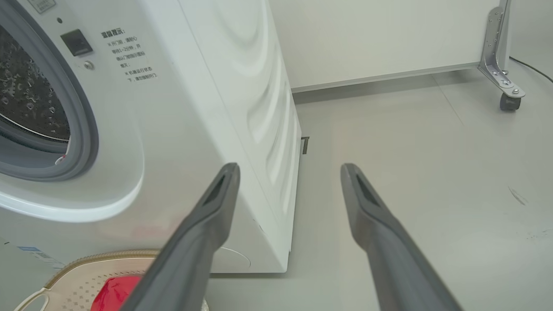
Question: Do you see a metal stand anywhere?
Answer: Yes.

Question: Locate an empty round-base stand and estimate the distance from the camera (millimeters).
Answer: No empty round-base stand in view.

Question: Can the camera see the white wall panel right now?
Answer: Yes.

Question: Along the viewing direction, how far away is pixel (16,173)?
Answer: 373 mm.

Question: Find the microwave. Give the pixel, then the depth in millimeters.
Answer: Can't see any microwave.

